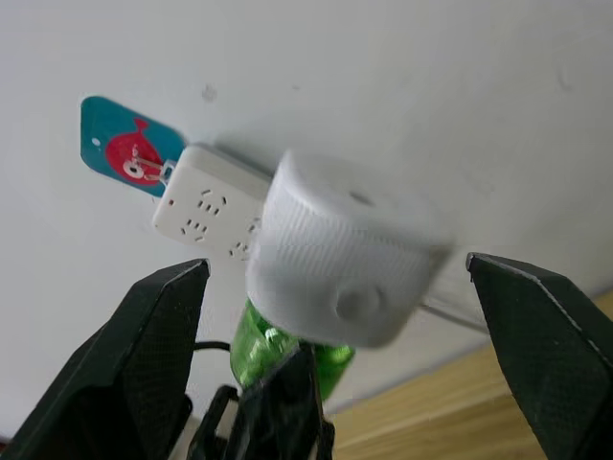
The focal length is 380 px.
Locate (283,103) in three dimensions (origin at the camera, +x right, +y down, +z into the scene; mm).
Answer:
(-17, -84, 246)

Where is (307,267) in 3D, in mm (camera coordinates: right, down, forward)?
(0, 9, 89)

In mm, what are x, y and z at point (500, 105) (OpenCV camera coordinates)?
(117, -76, 225)

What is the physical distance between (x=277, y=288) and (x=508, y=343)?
5.6cm

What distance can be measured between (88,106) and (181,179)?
8.3 cm

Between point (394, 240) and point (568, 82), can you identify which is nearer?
point (394, 240)

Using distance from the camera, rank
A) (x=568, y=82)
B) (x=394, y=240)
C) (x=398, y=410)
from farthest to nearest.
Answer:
(x=398, y=410)
(x=568, y=82)
(x=394, y=240)

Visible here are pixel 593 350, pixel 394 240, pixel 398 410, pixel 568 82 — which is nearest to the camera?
pixel 593 350

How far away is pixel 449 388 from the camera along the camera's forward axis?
418mm

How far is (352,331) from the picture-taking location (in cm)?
9.6

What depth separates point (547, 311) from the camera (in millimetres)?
70

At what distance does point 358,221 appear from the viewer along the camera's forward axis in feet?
0.280

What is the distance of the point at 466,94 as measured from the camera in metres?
0.223

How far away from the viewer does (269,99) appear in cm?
24.6

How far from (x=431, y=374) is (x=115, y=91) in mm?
443

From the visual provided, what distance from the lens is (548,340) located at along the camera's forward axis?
69 mm

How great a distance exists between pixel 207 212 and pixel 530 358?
251 millimetres

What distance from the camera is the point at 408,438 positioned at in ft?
1.464

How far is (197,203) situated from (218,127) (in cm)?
5.9

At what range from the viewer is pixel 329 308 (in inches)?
3.65

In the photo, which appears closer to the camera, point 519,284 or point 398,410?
point 519,284

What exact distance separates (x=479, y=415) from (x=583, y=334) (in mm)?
372
